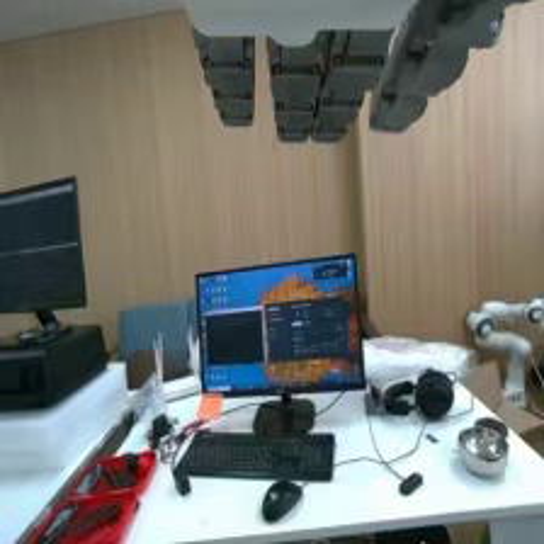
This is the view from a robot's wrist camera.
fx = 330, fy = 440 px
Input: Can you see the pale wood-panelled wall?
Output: Yes
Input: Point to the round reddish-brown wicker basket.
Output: Not in the image
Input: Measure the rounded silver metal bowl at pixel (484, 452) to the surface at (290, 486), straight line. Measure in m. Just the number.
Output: 0.48
